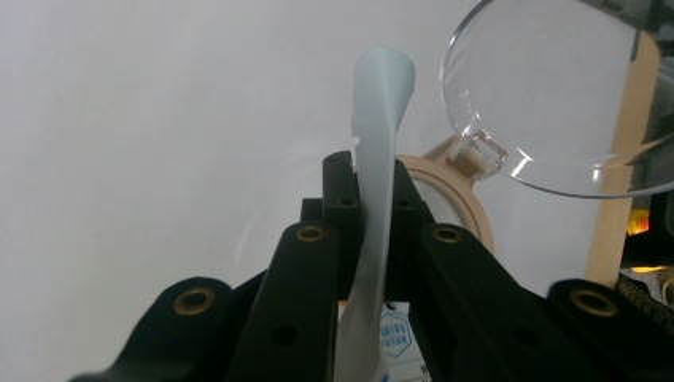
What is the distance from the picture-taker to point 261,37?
251mm

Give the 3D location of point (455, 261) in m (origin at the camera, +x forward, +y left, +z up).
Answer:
(0.069, -0.024, -0.014)

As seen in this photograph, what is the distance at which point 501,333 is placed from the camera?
5.2 centimetres

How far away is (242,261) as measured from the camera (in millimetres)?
221

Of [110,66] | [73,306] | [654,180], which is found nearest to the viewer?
[654,180]

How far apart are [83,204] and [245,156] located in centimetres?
10.3

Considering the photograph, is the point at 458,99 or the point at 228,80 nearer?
the point at 458,99

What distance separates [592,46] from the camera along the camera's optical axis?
29.0 centimetres

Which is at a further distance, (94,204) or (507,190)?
(507,190)

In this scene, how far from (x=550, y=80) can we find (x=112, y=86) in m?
0.33

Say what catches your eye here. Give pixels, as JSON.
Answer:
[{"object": "packet", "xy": [379, 144]}]

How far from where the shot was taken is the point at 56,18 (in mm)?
233

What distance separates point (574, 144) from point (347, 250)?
0.878 feet

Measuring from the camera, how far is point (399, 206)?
3.58 inches

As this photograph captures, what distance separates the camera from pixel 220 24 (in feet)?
0.81

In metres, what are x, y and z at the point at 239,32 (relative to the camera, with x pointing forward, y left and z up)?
(0.249, 0.071, 0.115)

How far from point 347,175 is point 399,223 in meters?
0.02

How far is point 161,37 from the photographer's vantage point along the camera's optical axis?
0.24 metres
